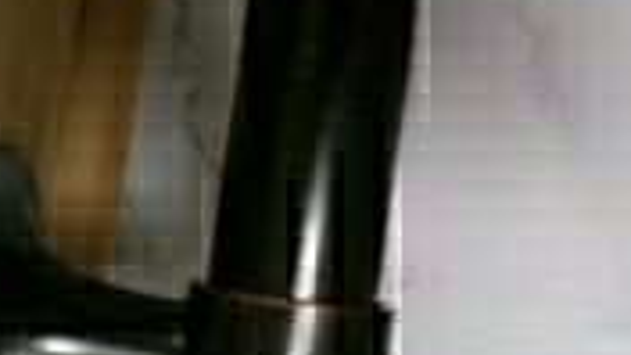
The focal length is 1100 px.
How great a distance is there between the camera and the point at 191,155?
212 mm

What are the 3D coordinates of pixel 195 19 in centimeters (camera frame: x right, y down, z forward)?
(-2.3, -3.0, 21.3)

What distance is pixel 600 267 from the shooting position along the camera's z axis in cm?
21.9

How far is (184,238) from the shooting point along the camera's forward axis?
8.34 inches

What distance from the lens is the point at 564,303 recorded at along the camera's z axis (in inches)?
8.62

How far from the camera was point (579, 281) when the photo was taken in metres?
0.22

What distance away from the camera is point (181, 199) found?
0.21 m

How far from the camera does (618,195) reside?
0.718ft

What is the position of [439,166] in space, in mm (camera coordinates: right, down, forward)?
(25, -2, 220)

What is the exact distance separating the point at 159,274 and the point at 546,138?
8.1 centimetres

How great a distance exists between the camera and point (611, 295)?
0.22 m

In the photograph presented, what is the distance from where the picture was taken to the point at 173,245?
0.695 ft

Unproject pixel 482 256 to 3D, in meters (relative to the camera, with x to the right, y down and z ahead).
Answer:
(0.033, 0.016, 0.220)
